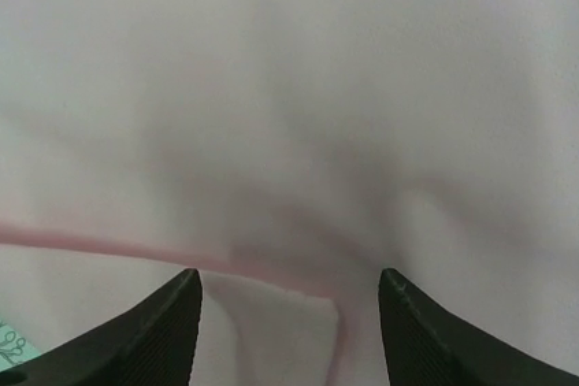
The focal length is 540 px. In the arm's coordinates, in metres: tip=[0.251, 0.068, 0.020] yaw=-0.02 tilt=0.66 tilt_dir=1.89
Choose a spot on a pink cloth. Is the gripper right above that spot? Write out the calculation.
Pink cloth: pixel (290, 88)
Going straight down, the gripper lands at: (297, 267)
Offset right in the image: about -0.002 m
Offset up in the image: about 0.052 m
Image right, in the arm's axes = (cos(yaw), sin(yaw)) = (cos(-0.02), sin(-0.02)) = (1.000, -0.020)
Image up, in the arm's axes = (-sin(yaw), cos(yaw)) = (0.020, 1.000)
Move = offset right * image right + offset up * image up = -0.002 * (1.000, -0.020) + 0.052 * (0.020, 1.000) = (-0.001, 0.052) m
New position = tip + move = (0.251, 0.068) + (-0.001, 0.052) = (0.250, 0.120) m
Length of the move = sqrt((-0.001)^2 + 0.052^2) = 0.052 m
Lined up (within 0.02 m)? 0.052 >= 0.02, so no
